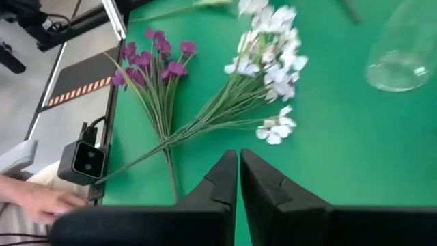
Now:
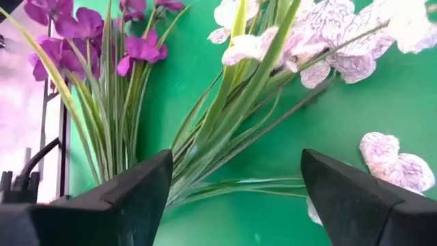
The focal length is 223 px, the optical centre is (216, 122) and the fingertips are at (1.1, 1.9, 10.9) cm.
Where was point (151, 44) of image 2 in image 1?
[179, 67]
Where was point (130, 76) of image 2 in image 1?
[168, 80]
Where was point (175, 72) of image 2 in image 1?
[190, 84]
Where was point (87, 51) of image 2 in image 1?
[146, 70]
